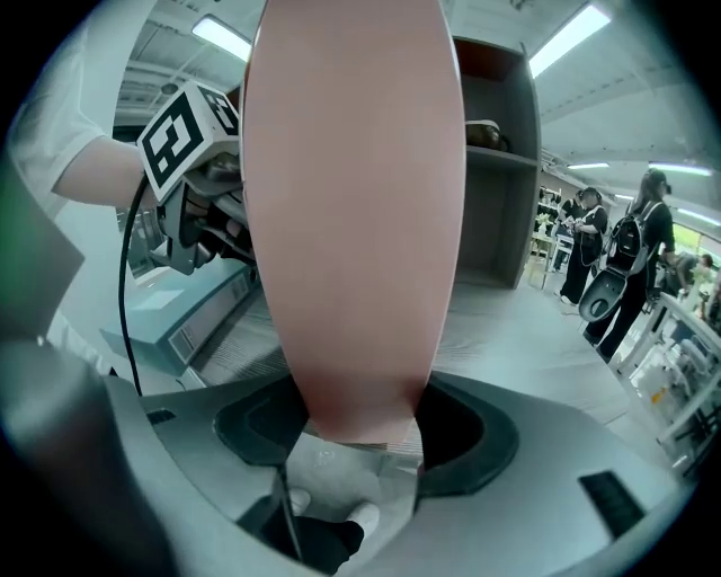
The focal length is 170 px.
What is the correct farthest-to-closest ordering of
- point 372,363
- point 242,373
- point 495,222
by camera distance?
point 495,222, point 242,373, point 372,363

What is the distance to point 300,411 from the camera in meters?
0.07

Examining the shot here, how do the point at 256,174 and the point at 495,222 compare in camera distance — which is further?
the point at 495,222

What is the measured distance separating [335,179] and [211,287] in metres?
0.30

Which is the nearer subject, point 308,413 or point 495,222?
point 308,413

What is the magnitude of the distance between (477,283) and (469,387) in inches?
14.03

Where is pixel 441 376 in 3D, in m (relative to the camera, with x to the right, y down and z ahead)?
(0.038, 0.044, 0.072)

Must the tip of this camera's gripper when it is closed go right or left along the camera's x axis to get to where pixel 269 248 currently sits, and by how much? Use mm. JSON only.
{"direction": "left", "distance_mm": 21}

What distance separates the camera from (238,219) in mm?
102

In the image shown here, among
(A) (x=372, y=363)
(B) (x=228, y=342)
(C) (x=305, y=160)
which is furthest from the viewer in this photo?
(B) (x=228, y=342)

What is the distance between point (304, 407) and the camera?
0.08 metres

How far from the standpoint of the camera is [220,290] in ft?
0.75

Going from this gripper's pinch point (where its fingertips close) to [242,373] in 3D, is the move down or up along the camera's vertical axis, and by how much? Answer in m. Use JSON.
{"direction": "down", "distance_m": 0.049}

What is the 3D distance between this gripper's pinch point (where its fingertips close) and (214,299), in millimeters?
252

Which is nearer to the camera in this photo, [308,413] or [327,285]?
[327,285]

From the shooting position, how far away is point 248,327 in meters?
0.23

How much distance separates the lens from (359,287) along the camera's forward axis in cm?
5.1

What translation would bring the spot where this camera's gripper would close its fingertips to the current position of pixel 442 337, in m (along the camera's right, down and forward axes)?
(0.111, 0.016, 0.099)

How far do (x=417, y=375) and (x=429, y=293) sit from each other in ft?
0.12

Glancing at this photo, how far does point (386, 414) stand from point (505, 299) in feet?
1.11

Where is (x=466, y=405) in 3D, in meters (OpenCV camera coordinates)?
(0.037, 0.043, 0.048)

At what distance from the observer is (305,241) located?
46 millimetres

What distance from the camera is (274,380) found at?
65 millimetres

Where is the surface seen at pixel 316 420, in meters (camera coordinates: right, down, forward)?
(-0.027, 0.079, 0.082)

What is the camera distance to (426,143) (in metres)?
0.04

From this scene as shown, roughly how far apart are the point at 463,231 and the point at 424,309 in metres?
0.47

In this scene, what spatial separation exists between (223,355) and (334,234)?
0.24m
